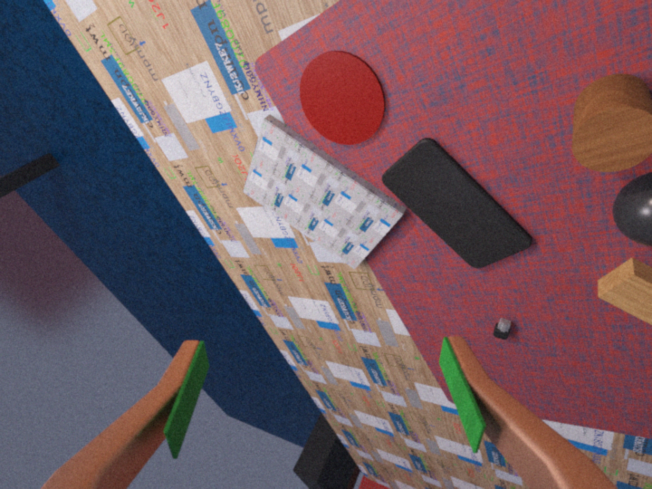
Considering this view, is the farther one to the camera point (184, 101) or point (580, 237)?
point (184, 101)

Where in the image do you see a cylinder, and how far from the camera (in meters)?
[613,123], 0.224 meters

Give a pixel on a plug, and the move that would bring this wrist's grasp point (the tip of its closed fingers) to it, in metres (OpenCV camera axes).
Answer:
(502, 329), offset (0.217, 0.071, 0.336)

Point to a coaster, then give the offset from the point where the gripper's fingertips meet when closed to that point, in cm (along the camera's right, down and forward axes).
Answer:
(342, 97), offset (1.7, -17.6, 24.1)

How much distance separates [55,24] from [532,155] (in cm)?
237.0

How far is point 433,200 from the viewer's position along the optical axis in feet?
1.24

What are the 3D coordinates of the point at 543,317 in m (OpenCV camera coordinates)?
(0.253, 0.085, 0.424)

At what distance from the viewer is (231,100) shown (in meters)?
0.43

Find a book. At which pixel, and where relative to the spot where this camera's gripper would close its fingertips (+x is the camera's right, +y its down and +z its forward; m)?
(318,194), offset (-0.009, -0.094, 0.328)

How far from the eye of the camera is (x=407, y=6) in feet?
0.93

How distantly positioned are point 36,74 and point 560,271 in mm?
2852

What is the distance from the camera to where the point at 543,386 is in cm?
50.2

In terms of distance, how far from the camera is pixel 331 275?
0.56m

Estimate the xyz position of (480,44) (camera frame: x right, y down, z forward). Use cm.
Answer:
(11.8, -15.3, 27.9)

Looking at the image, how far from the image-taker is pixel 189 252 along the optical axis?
2760mm

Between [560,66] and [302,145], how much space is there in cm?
24.3

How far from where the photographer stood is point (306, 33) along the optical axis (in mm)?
334

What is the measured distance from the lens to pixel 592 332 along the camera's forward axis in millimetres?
406

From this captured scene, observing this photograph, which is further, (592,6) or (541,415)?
(541,415)

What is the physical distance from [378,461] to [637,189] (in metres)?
1.02

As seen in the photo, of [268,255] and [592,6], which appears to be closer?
[592,6]

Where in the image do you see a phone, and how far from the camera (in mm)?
(455, 205), 371 mm
